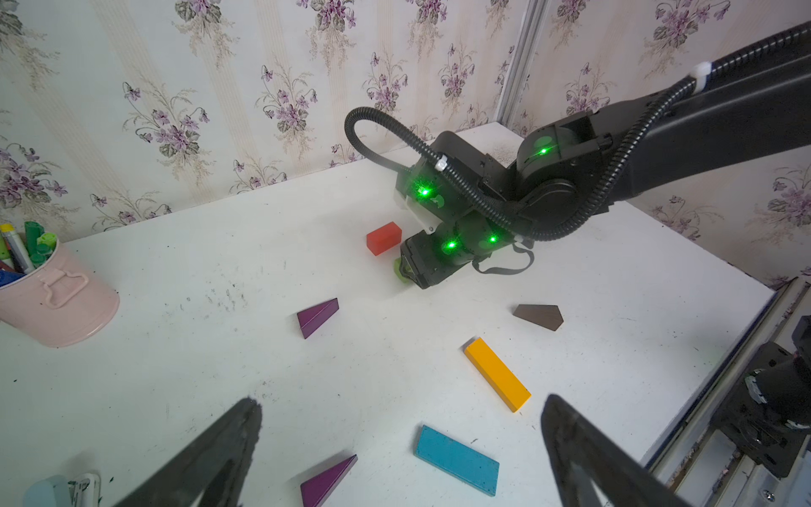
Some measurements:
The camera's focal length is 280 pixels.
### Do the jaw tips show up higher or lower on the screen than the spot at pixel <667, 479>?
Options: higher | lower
higher

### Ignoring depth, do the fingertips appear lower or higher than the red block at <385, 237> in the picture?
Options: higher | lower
lower

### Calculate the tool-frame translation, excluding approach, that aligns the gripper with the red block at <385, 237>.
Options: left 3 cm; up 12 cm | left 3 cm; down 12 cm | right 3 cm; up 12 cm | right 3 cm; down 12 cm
left 3 cm; down 12 cm

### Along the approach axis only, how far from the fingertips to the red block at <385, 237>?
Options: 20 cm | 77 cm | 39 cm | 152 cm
39 cm

